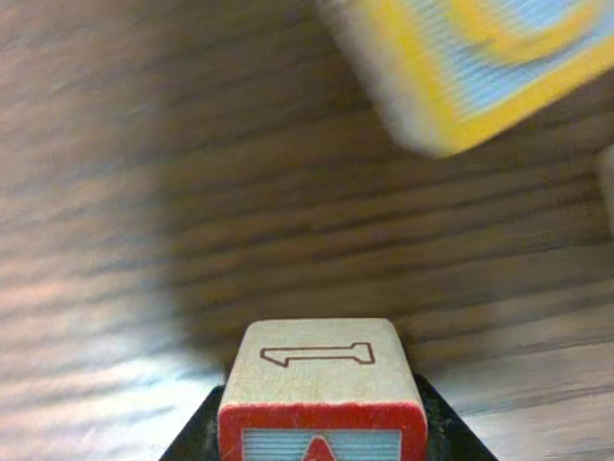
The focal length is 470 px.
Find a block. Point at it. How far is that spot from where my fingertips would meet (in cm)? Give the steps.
Where the fingertips would meet: pixel (306, 424), depth ≈ 9.5 cm
Block: pixel (320, 412), depth ≈ 6.7 cm
Forward = object depth - fingertip depth = 6.7 - 9.5 = -2.8 cm
Right of the fingertips ≈ 0.2 cm
Down from the fingertips ≈ -1.2 cm
Straight-line distance = sqrt(forward^2 + right^2 + down^2) = sqrt((-2.8)^2 + 0.2^2 + (-1.2)^2) = 3.1 cm
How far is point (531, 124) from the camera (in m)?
0.083
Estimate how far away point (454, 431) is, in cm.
7.0
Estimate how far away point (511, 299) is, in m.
0.092
